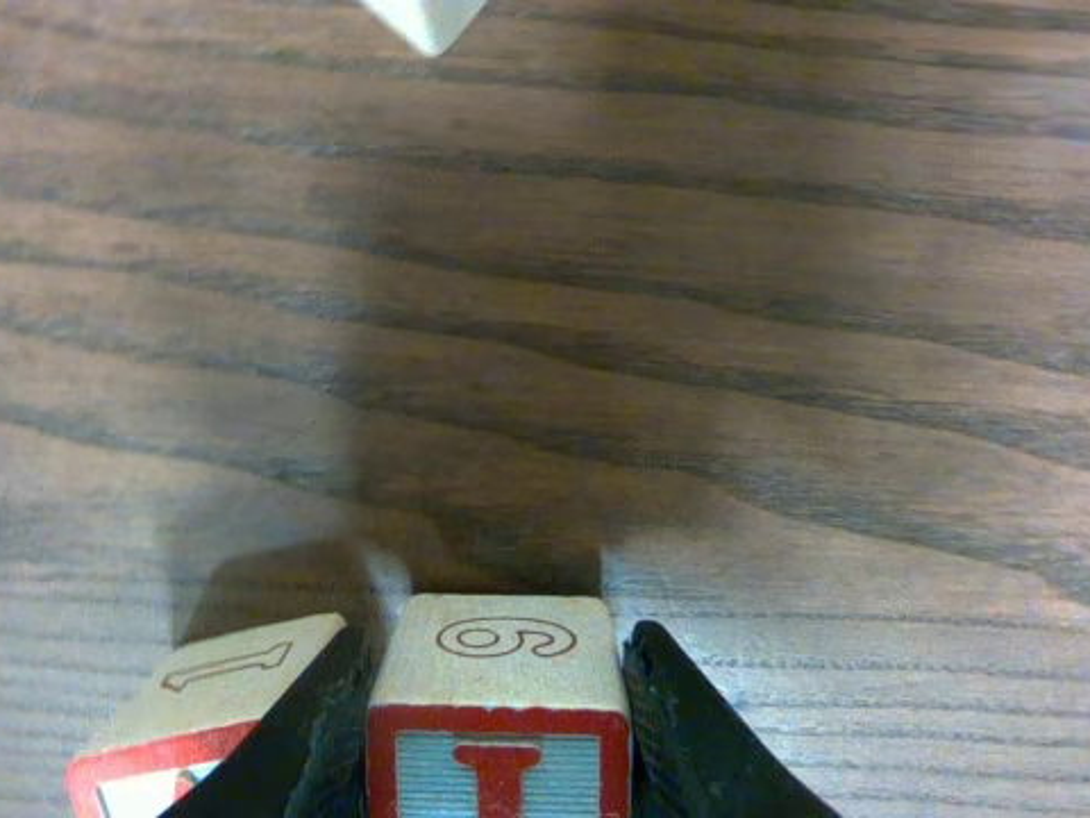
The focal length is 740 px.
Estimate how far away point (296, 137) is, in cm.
10.6
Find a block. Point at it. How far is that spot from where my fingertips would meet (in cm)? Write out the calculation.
Where the fingertips would meet: at (477, 671), depth: about 9.5 cm
Block: at (496, 707), depth: about 7.8 cm
Ahead = object depth - fingertip depth = 7.8 - 9.5 = -1.7 cm
Right of the fingertips: about 0.2 cm
Down from the fingertips: about -0.2 cm
Total distance = sqrt(ahead^2 + right^2 + down^2) = sqrt((-1.7)^2 + 0.2^2 + (-0.2)^2) = 1.7 cm
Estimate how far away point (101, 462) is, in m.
0.114
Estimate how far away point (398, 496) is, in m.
0.113
